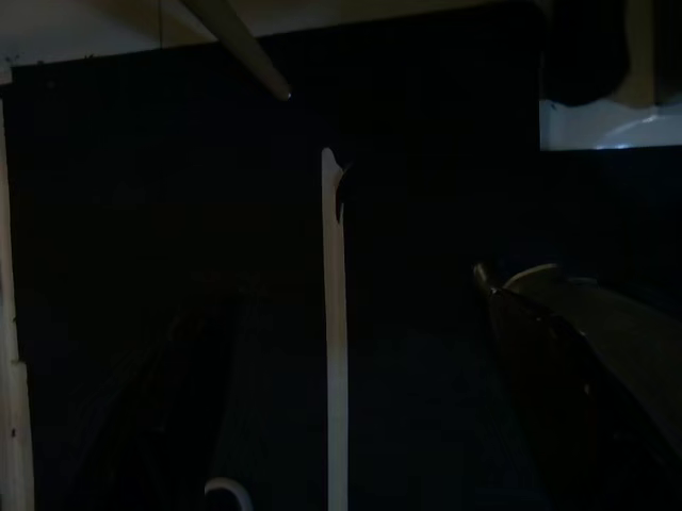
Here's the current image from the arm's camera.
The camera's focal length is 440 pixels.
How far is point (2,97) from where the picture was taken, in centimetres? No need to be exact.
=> 79cm
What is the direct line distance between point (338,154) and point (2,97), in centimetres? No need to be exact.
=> 65cm
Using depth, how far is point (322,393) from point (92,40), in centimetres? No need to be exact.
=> 71cm
